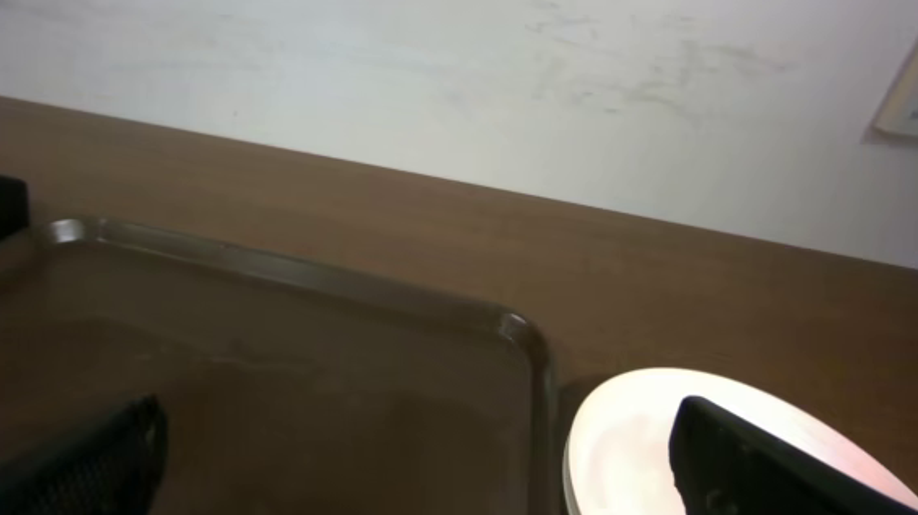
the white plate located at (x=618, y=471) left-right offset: 0.108 metres right
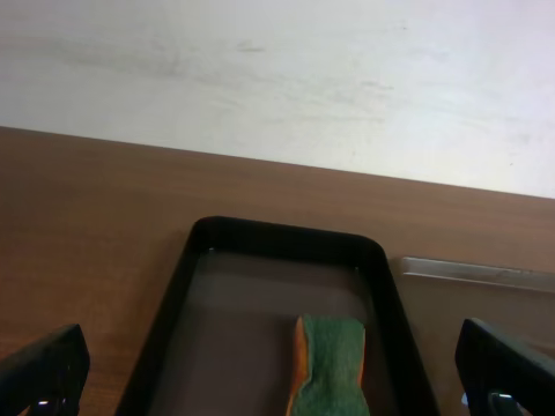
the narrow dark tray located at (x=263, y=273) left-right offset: 0.013 metres left
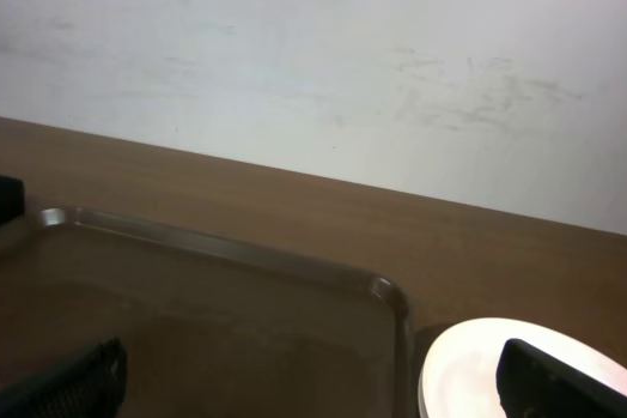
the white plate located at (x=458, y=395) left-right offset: 0.108 metres right
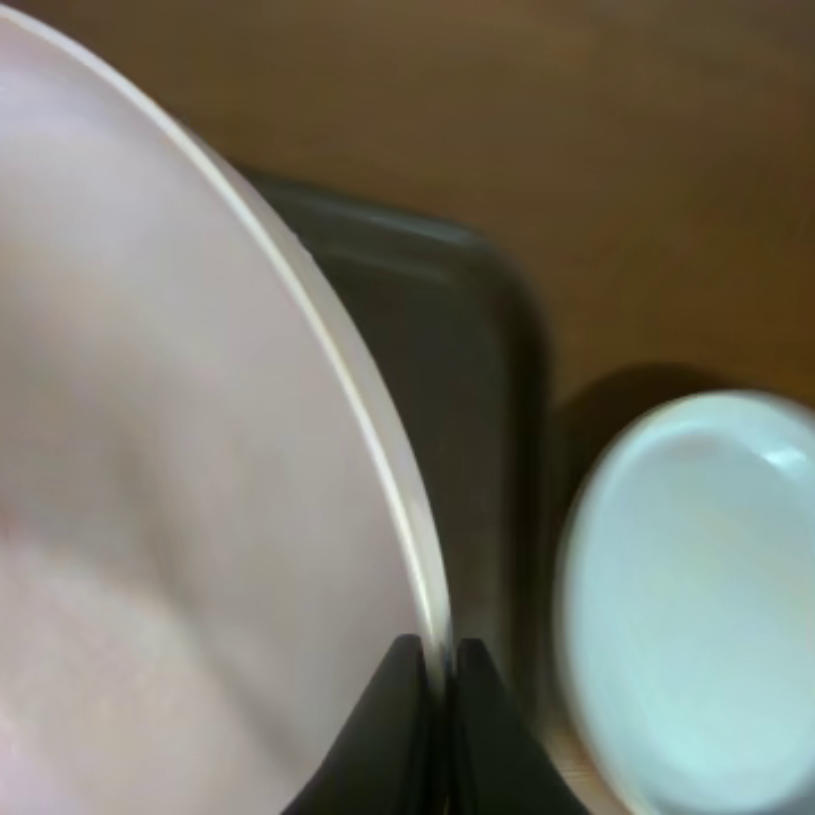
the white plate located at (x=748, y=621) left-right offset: 0.134 metres right
